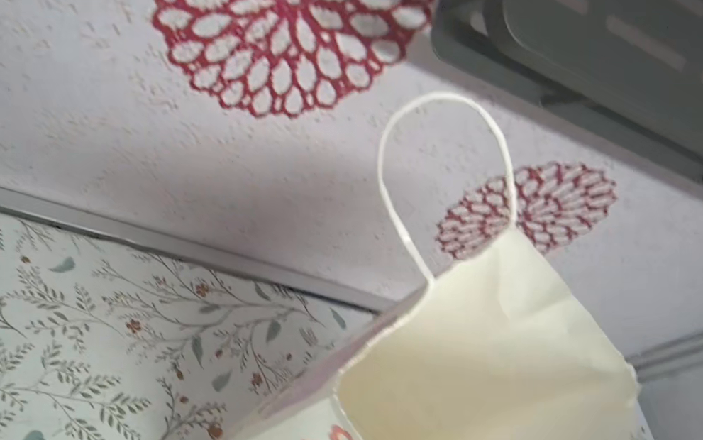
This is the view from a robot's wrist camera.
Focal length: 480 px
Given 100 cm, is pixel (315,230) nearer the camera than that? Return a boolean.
true

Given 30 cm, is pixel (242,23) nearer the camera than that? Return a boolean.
false

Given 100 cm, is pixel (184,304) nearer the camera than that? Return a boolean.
true

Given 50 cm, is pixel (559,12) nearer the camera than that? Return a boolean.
true

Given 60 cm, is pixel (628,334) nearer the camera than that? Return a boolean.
false

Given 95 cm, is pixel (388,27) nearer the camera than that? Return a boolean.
true

